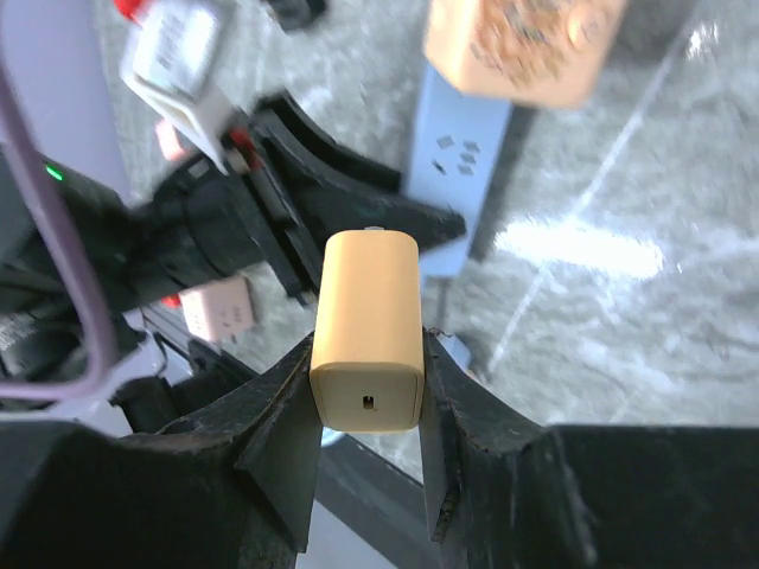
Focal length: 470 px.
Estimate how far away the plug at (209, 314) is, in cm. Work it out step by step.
True size: about 7.3 cm
Endpoints: (185, 320), (251, 304)
Size in pixels = sqrt((251 - 185)^2 + (320 - 304)^2) = 68 px
Distance = focal length * true size / size in pixels = 470 * 7.3 / 68 = 50.5 cm
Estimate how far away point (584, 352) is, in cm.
25.9
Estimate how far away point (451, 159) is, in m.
0.243
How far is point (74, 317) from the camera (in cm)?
23.9
